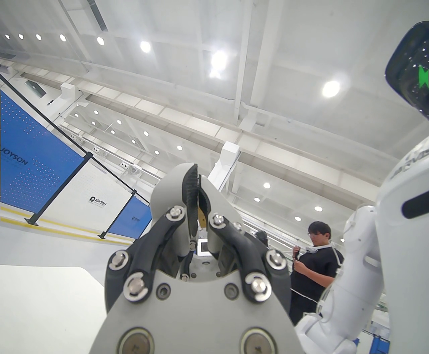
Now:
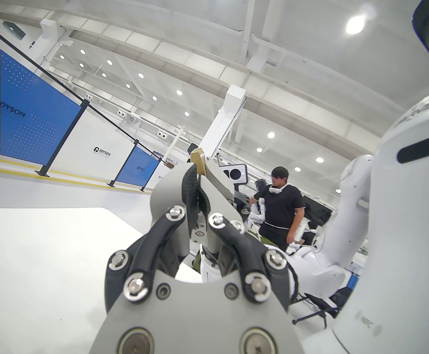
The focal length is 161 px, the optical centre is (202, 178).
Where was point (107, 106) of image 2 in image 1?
[112, 158]
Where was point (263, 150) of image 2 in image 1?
[261, 200]
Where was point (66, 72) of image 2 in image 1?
[78, 127]
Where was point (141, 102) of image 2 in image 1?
[144, 155]
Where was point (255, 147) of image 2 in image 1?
[252, 197]
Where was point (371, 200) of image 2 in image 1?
[383, 260]
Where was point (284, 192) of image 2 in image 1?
moved
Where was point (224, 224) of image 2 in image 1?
on the gripper
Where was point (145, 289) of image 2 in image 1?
on the gripper
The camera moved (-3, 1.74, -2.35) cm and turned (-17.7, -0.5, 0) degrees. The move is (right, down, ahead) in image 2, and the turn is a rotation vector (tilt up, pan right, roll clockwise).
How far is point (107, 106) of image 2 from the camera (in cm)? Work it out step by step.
Match in image 1: (112, 158)
Lens distortion: small
Corrected for the turn = (112, 158) rotated by (17.7, 0.5, 0) degrees = (106, 104)
Shift in y = 104 - 106 = -2 px, too small to triangulate
Depth ≈ 690.4 cm
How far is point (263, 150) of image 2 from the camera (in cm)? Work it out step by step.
Match in image 1: (261, 200)
Lens distortion: small
Corrected for the turn = (261, 200) rotated by (17.7, 0.5, 0) degrees = (263, 150)
Shift in x = 263 - 263 = 0 px, too small to triangulate
Depth ≈ 687.7 cm
